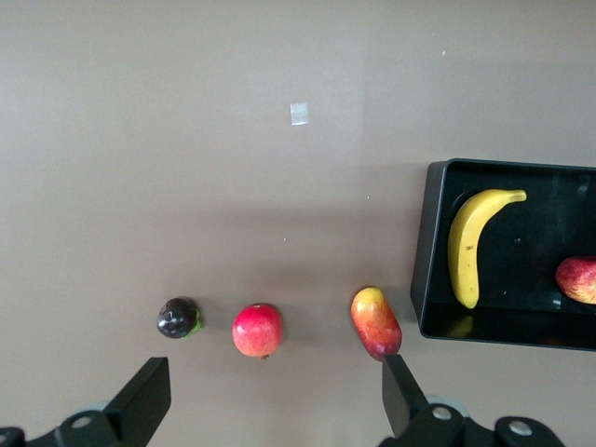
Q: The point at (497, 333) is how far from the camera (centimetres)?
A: 49.0
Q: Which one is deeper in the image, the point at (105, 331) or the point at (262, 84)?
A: point at (105, 331)
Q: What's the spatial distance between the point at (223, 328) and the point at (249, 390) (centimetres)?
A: 12.6
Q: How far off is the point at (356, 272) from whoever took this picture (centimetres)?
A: 57.2
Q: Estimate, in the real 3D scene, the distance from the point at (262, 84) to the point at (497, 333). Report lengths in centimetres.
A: 47.9
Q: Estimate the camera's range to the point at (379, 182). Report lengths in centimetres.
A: 53.9
